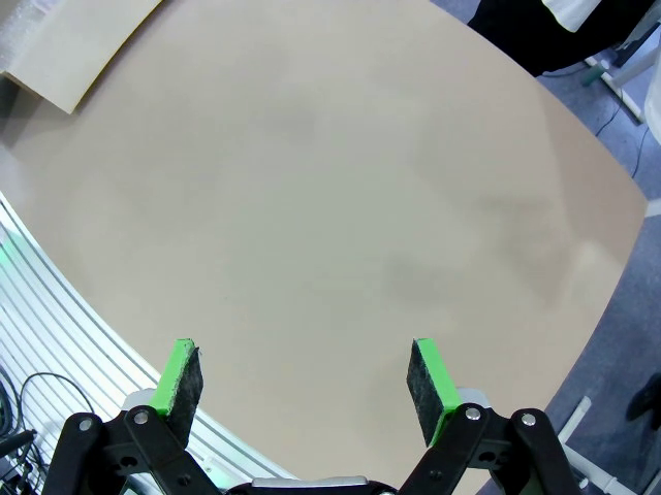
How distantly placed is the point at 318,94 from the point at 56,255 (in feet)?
1.29

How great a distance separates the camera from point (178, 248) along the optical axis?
40.1cm

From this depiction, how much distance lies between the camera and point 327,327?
15.73 inches

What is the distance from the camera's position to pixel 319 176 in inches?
15.91

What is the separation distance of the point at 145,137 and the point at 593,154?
0.59m

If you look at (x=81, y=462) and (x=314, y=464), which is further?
(x=314, y=464)

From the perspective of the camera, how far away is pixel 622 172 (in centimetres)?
41.9

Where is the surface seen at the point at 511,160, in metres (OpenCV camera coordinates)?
(0.223, -0.117, 0.414)

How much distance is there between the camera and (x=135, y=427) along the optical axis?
0.08 metres

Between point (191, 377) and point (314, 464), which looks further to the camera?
point (314, 464)

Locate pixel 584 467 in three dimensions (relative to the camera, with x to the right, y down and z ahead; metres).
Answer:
(0.919, 0.774, 0.972)

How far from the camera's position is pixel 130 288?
397 mm

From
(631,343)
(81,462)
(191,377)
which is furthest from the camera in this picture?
(631,343)

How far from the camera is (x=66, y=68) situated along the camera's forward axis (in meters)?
0.34

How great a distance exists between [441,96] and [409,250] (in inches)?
7.69

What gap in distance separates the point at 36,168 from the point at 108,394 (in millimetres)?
331

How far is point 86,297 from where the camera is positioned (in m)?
0.40

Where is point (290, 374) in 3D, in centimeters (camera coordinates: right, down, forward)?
(-4.4, 13.2, 39.6)

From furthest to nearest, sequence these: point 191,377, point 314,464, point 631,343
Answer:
1. point 631,343
2. point 314,464
3. point 191,377

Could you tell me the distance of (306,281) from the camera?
1.317 feet

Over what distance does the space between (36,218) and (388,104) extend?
49.1 cm

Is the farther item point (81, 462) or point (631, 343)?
point (631, 343)

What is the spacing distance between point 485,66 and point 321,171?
0.27 m
